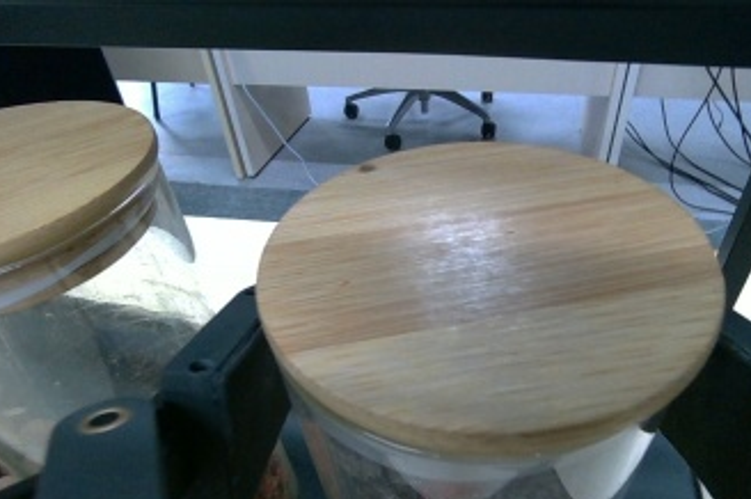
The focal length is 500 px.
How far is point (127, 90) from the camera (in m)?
2.295
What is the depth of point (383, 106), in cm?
214.3
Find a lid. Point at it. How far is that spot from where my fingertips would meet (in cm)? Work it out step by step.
Where the fingertips would meet: at (459, 304), depth ≈ 11.2 cm
Lid: at (491, 284), depth ≈ 6.4 cm
Ahead = object depth - fingertip depth = 6.4 - 11.2 = -4.8 cm
Right of the fingertips ≈ 0.0 cm
Down from the fingertips ≈ -0.5 cm
Distance = sqrt(ahead^2 + right^2 + down^2) = sqrt((-4.8)^2 + 0.0^2 + (-0.5)^2) = 4.8 cm
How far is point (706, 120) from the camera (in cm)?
190.2
